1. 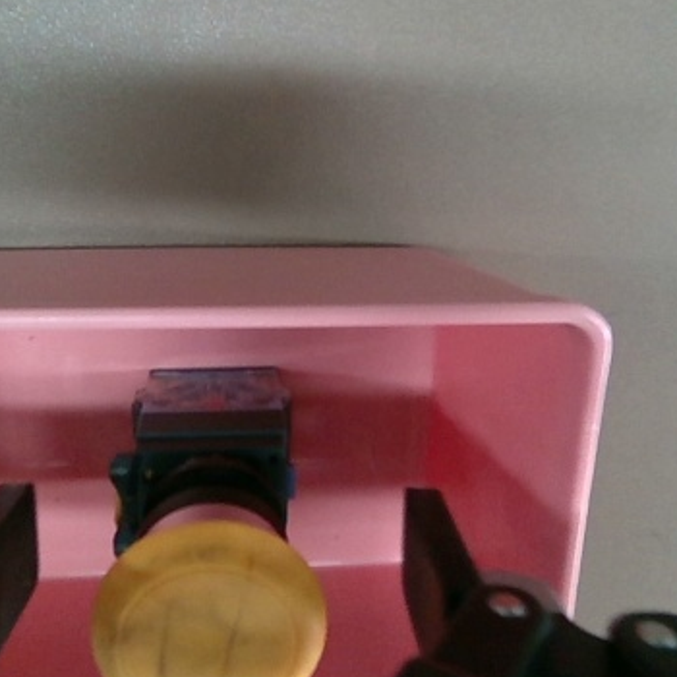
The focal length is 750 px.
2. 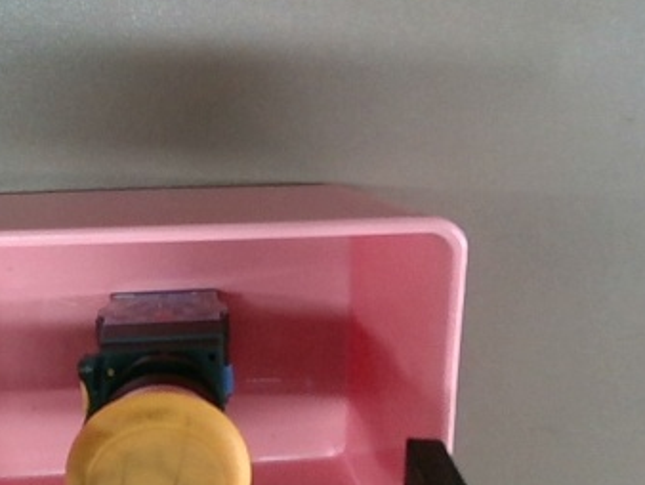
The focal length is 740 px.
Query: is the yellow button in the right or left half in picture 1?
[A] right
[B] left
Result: [B] left
